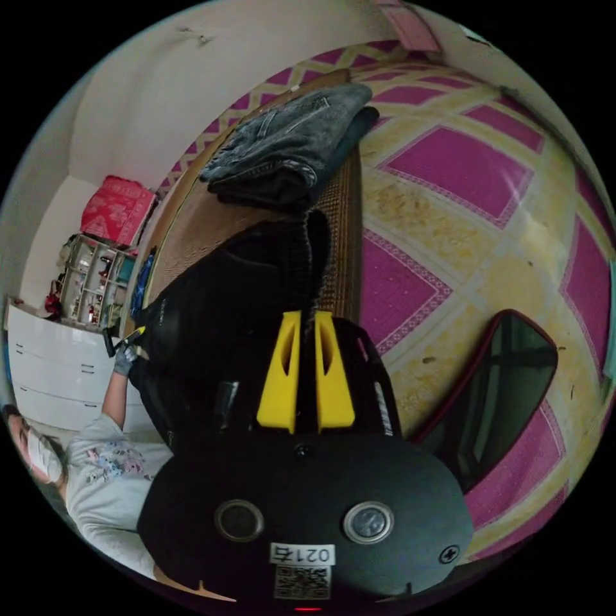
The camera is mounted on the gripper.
In the actual world, pixel [452, 328] is how far from pixel [462, 332] (mm)? Roughly is fine. Return JSON.
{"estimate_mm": 12}
Pixel [355, 314] is how far from the camera (mm)? Roughly is fine. Return JSON.
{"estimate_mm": 211}
What distance separates pixel [453, 221] from the camera (mm)? Roughly is fine. Return JSON.
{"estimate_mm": 174}
How much distance separates the camera from pixel [443, 323] (mm)? Roughly is fine. Return JSON.
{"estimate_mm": 162}
